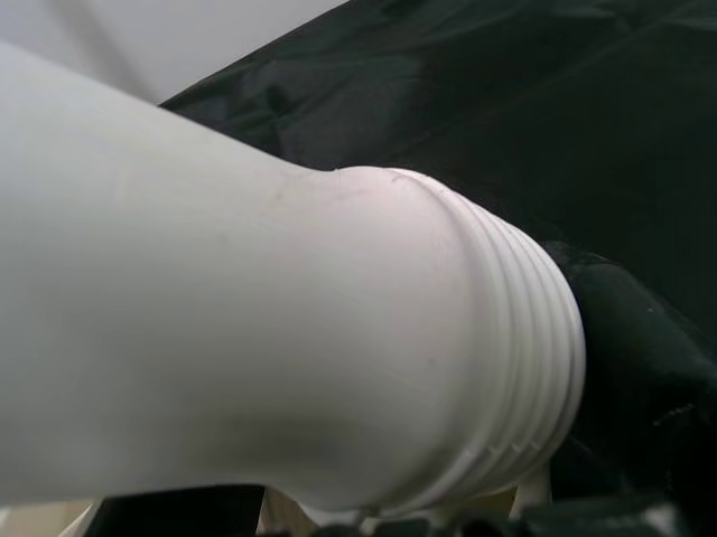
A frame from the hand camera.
<question>Compare pixel (328, 501) with pixel (287, 41): which one is closer to the camera? Answer in a sentence.</question>
<answer>Pixel (328, 501) and pixel (287, 41) differ in depth, and the closer of them is pixel (328, 501).</answer>
<question>Is distance camera to pixel (148, 241) smaller than 8.2 centimeters?</question>
<answer>Yes.</answer>
<question>depth of pixel (564, 274)
Tell me briefly.</question>
<answer>The z-distance from the camera to pixel (564, 274) is 6.8 centimeters.</answer>
<question>Find the distance between pixel (564, 274) and pixel (239, 474). Answer in a sentence.</question>
<answer>Pixel (239, 474) lies at a distance from pixel (564, 274) of about 5.6 centimeters.</answer>
<question>Estimate how far from the lens pixel (335, 480) is. Tell me briefly.</question>
<answer>By my estimate, pixel (335, 480) is 6.5 centimeters from the camera.</answer>
<question>I need to know: is pixel (239, 474) over 5 centimeters from the camera?</question>
<answer>Yes.</answer>
<question>Where along the depth axis is pixel (583, 310), counting from the camera? Answer in a sentence.</question>
<answer>The distance between the camera and pixel (583, 310) comes out to 6.4 centimeters.</answer>
